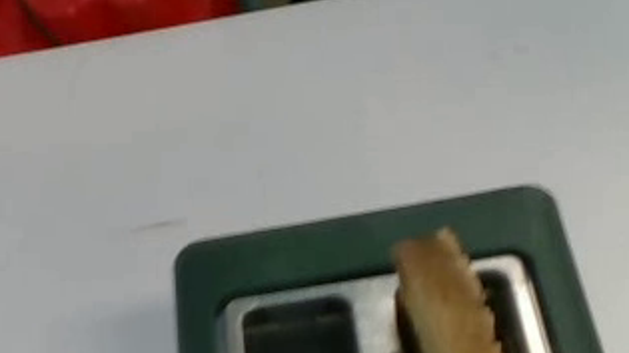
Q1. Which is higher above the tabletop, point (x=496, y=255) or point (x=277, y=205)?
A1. point (x=496, y=255)

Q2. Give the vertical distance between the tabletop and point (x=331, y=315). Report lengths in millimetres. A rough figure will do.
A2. 153 millimeters

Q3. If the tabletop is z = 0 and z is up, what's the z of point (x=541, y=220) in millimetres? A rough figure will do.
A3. 161 millimeters

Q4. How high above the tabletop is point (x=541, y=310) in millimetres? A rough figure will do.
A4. 159 millimeters

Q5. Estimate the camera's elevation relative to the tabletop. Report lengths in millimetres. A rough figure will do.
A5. 451 millimeters

